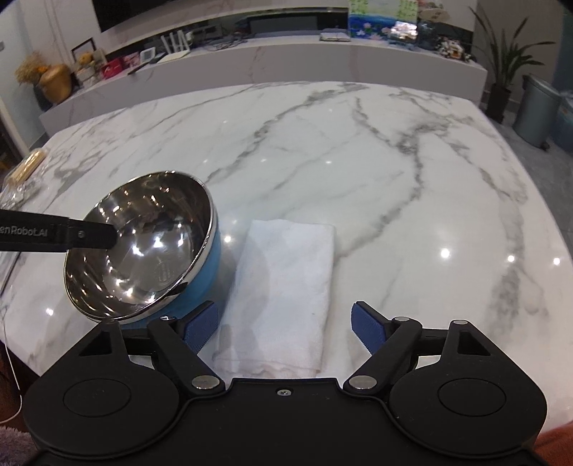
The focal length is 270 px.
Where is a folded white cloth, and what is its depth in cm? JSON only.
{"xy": [283, 290], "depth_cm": 20.4}
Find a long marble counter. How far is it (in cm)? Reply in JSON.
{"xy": [286, 61], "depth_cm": 119.6}
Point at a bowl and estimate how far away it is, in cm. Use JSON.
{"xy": [143, 248], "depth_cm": 20.3}
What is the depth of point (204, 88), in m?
1.358
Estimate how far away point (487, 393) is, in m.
0.042
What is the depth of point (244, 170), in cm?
31.2
